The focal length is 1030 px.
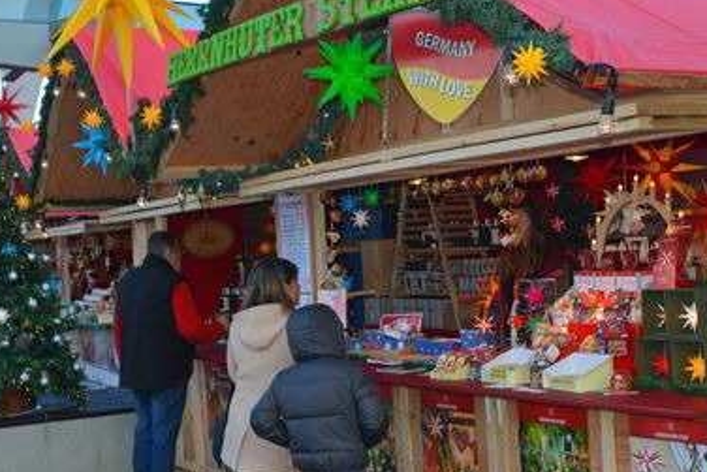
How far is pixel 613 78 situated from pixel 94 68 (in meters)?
5.10

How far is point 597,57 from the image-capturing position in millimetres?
3736

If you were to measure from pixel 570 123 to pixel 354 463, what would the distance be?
1856 millimetres

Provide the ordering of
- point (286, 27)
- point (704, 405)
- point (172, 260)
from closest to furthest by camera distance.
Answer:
point (704, 405) < point (286, 27) < point (172, 260)

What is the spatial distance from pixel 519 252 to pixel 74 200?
425cm

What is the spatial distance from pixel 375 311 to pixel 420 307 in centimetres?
48

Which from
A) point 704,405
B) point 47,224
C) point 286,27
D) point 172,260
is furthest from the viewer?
point 47,224

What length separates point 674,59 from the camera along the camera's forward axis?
382 cm

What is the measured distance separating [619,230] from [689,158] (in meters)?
0.83

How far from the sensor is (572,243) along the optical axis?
24.7ft

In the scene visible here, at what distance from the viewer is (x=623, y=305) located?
17.1 ft

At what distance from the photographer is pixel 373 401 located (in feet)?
15.7

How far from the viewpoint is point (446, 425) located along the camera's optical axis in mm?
5624

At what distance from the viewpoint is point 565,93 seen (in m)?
4.81

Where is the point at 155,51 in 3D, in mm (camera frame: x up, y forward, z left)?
(1581, 9061, 1692)

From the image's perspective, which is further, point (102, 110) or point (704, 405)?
point (102, 110)

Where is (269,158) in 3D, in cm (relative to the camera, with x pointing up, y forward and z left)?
(54, 732, 58)

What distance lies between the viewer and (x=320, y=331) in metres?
4.86

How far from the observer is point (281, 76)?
6.68 m

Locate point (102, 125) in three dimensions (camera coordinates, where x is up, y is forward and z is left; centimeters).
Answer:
(81, 772, 182)

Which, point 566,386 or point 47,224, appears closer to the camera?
point 566,386

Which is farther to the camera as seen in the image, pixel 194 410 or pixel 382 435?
pixel 194 410

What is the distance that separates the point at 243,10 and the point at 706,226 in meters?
2.91
